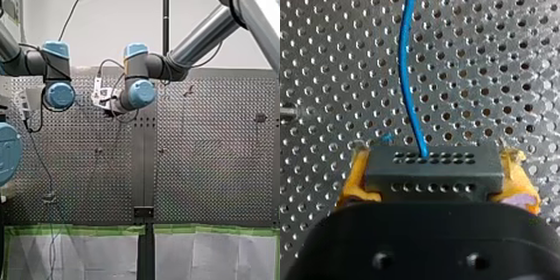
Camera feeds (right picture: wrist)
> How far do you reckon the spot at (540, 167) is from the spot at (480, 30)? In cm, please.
Approximately 14.5 cm.
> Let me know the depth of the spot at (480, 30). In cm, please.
Approximately 36.5 cm.
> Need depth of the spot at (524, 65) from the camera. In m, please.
Approximately 0.359 m.
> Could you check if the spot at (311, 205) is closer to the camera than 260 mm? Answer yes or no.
No.
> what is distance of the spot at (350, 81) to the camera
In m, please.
Approximately 0.385 m.
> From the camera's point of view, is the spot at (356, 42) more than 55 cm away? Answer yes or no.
No.
